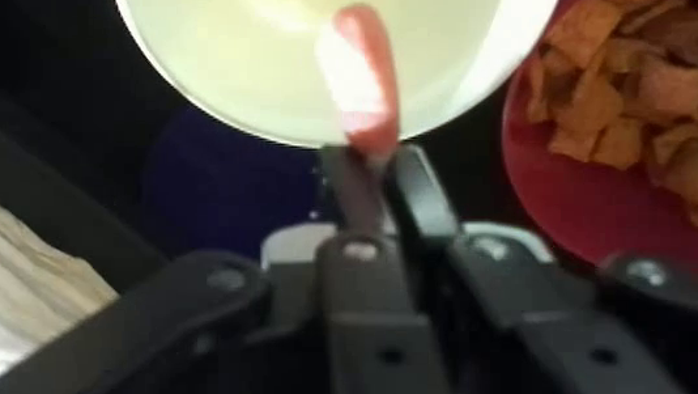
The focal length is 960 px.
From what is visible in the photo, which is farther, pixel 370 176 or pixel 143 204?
pixel 143 204

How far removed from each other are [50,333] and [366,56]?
18.9 centimetres

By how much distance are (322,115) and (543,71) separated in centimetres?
7.5

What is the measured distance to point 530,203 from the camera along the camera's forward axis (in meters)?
0.308

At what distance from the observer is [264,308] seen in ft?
0.405

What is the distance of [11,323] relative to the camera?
303 mm

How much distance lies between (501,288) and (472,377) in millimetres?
14

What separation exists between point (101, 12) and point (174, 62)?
0.079 meters

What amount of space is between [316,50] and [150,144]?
9.7cm

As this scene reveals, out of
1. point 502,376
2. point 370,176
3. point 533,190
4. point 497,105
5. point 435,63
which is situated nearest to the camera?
point 502,376

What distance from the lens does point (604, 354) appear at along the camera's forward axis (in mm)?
105

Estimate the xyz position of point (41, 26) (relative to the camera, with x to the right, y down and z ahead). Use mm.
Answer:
(-107, -59, 321)

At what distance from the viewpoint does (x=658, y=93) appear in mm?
310

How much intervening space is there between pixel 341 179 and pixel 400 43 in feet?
0.438

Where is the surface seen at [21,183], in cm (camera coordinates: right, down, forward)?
(-11.2, -0.4, 31.7)

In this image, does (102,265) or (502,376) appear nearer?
(502,376)

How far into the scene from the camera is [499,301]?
0.397ft

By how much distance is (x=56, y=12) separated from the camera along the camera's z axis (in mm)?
318

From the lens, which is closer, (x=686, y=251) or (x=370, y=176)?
(x=370, y=176)

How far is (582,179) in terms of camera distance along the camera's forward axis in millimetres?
330

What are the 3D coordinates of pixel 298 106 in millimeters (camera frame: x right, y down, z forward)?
(-14, -25, 269)

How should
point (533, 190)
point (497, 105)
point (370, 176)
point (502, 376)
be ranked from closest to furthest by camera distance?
point (502, 376), point (370, 176), point (533, 190), point (497, 105)

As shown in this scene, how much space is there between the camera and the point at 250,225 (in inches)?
14.30
